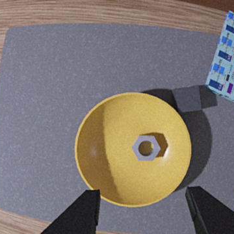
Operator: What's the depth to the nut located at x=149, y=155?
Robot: It's about 0.317 m away.
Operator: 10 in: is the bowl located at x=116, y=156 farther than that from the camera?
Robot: yes
